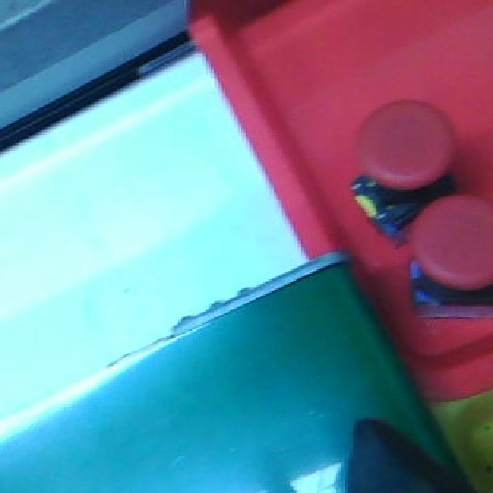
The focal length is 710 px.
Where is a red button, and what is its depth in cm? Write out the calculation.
Pixel: (407, 138)
Opposite edges: (406, 101), (406, 189)
Span in the image = 189 - 101 = 88 px
True span: about 3.6 cm
Distance from the camera = focal length * true span / span in the image = 710 * 3.6 / 88 = 29.0 cm
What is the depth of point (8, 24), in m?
0.338
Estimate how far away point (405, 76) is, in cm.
37.1
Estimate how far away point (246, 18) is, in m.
0.399
